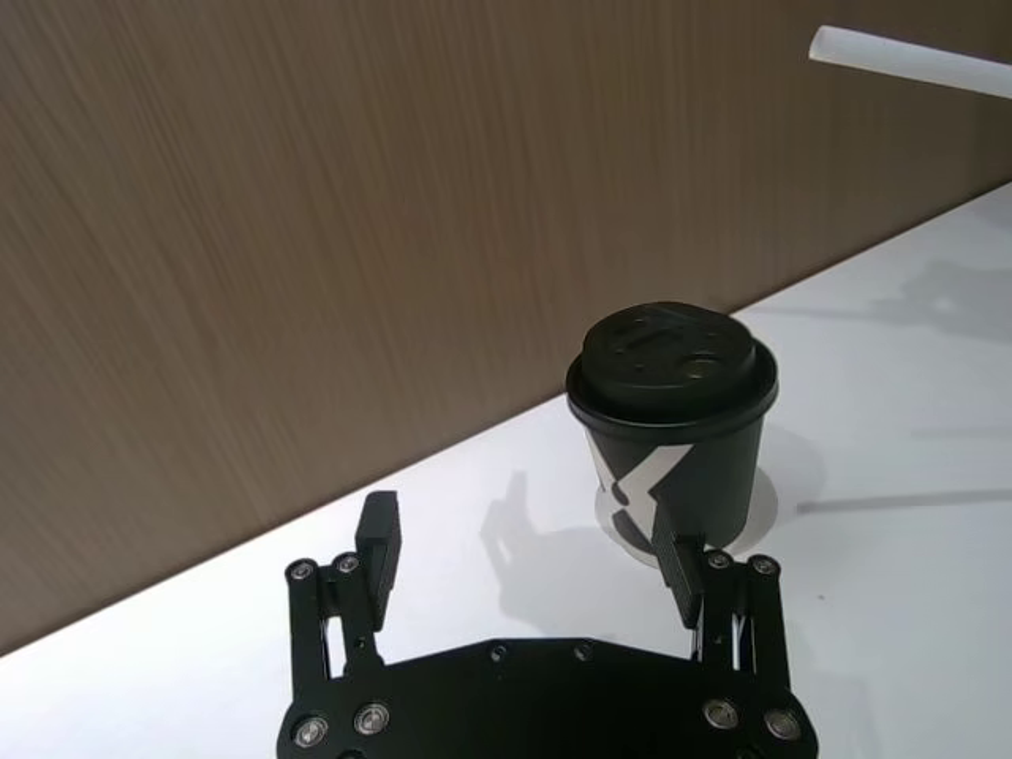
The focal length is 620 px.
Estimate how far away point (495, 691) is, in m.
0.12
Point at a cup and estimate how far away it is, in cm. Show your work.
Position in the image: (672, 380)
Edges: (592, 449), (771, 403)
Size in pixels = sqrt((771 - 592)^2 + (449 - 403)^2) = 185 px
Real size: about 7.3 cm
Depth = focal length * real size / size in pixels = 620 * 7.3 / 185 = 24.5 cm
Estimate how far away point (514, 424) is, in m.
0.42
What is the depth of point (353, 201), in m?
0.33
